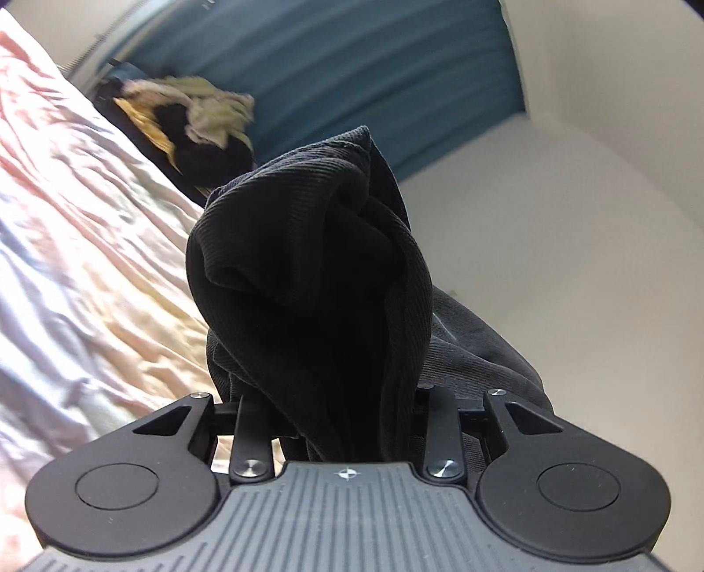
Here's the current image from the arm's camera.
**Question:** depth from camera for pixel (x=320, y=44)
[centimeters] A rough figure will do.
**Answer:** 128 centimeters.

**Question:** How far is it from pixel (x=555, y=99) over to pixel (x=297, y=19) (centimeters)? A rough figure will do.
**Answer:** 175 centimeters.

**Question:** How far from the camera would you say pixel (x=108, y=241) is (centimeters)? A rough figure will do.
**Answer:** 37 centimeters.

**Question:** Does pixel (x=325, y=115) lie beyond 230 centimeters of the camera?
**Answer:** No.

